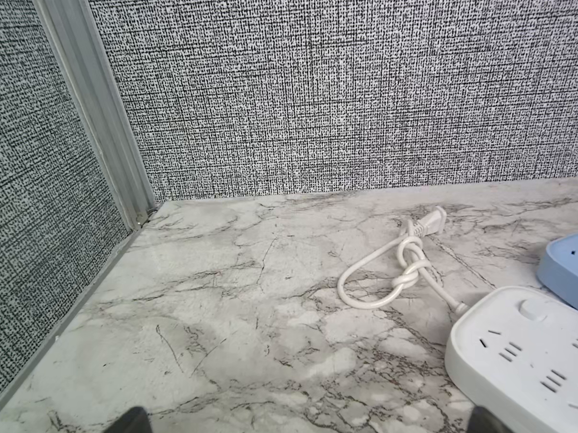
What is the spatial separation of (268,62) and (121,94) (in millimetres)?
216

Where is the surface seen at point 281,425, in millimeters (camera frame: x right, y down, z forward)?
(-4, 130, 204)

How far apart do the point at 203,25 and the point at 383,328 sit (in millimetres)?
409

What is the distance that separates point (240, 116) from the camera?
1.601 feet

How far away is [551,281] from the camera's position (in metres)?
0.268

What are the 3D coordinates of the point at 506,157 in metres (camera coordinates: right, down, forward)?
(0.333, -0.083, 0.481)

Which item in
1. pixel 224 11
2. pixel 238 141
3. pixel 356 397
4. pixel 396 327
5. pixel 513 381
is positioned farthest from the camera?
pixel 238 141

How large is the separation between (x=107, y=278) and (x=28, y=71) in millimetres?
235

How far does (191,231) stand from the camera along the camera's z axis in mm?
422

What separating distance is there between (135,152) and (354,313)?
1.340ft

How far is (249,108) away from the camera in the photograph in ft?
1.582

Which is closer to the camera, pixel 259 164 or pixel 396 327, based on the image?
pixel 396 327

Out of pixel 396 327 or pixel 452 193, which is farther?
pixel 452 193

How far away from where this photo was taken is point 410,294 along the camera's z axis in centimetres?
28.8

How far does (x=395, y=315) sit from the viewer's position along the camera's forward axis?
0.271 metres

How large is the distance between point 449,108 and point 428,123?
0.105 ft

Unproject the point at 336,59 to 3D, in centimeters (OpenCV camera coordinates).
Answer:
(6.6, -19.6, 44.5)

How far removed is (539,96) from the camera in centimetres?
44.6

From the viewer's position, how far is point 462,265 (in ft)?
1.027

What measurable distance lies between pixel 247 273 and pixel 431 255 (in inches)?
7.70

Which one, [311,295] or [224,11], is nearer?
[311,295]

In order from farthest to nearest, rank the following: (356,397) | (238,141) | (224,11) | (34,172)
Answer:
(238,141) > (224,11) > (34,172) > (356,397)

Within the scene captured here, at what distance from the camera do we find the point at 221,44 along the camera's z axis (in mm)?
446
